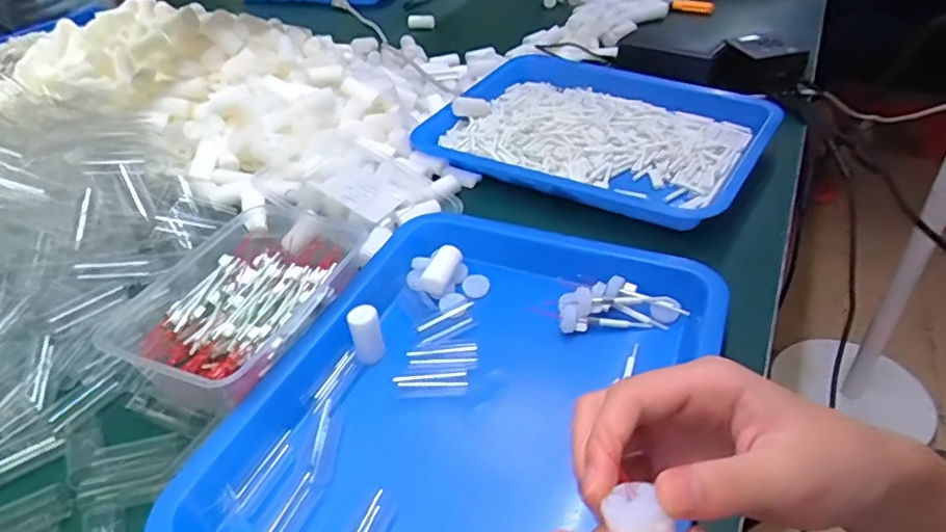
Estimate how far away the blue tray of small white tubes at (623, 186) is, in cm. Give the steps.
Edges: (443, 106), (751, 170)
Physical size ≈ 34.1 cm
Apparent size = √((751 - 443)² + (170 - 106)²) = 315 px
Focal length ≈ 610 px
Distance from the camera = focal length · physical size / apparent size = 610 · 34.1 / 315 = 66.0 cm
